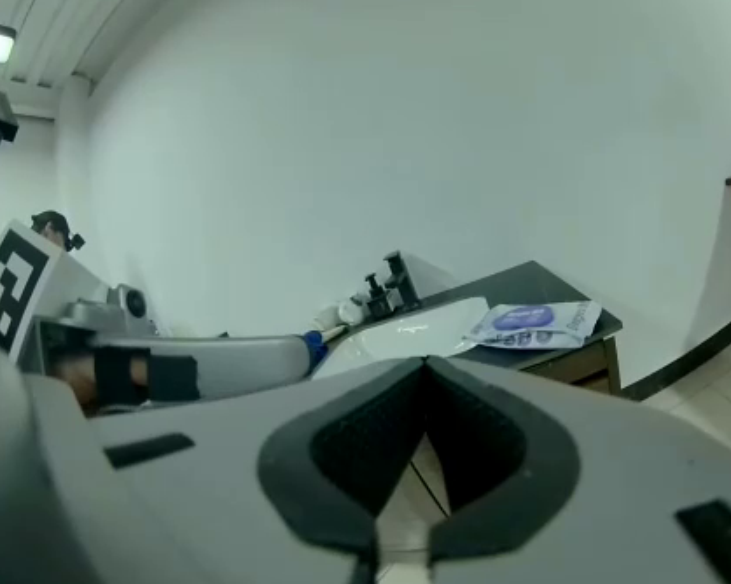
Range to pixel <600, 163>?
54.5 centimetres

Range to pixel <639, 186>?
51.9 centimetres

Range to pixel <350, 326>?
88.2 centimetres

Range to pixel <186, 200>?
102.2 centimetres

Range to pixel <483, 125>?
62.7 centimetres

